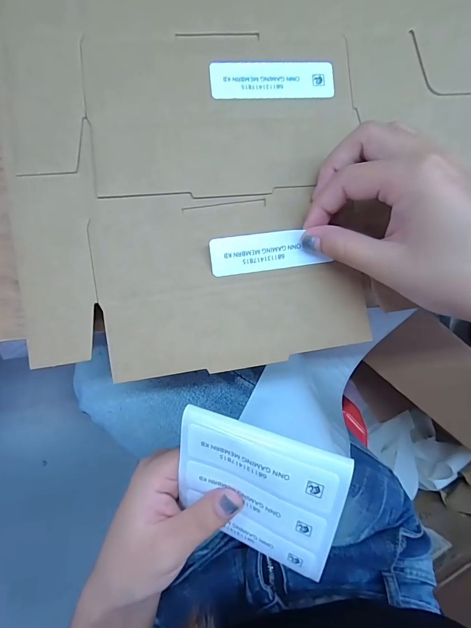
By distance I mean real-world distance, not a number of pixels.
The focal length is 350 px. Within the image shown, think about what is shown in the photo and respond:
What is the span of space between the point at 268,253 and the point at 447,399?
1.884 ft

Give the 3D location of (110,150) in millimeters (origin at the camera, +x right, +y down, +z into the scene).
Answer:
(-72, -95, 202)

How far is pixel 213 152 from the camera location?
20.6 centimetres

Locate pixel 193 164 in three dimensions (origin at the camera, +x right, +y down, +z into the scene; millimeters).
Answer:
(-25, -88, 205)

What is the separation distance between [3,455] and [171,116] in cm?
143.9

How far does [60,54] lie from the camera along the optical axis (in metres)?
0.200

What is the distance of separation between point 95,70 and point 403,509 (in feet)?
1.569

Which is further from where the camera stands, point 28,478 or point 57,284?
point 28,478

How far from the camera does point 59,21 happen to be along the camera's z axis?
0.658 ft

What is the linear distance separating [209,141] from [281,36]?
82 millimetres

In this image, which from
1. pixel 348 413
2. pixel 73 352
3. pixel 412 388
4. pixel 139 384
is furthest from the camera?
pixel 412 388

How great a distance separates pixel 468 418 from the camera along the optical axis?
604mm

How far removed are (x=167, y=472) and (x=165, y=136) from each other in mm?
194

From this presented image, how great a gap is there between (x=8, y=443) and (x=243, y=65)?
4.779 feet

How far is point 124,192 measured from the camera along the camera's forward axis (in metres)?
0.200

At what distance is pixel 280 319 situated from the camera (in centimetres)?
21.2

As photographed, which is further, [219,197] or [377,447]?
[377,447]

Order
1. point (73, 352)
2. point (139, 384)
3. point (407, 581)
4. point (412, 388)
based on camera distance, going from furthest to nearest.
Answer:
point (412, 388) > point (407, 581) > point (139, 384) > point (73, 352)

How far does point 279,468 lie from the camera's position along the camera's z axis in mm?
164

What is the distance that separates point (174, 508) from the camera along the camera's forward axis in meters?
0.199

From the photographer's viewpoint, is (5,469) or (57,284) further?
(5,469)

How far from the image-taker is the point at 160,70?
0.206 metres

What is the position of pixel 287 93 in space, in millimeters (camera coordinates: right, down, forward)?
(32, -135, 213)
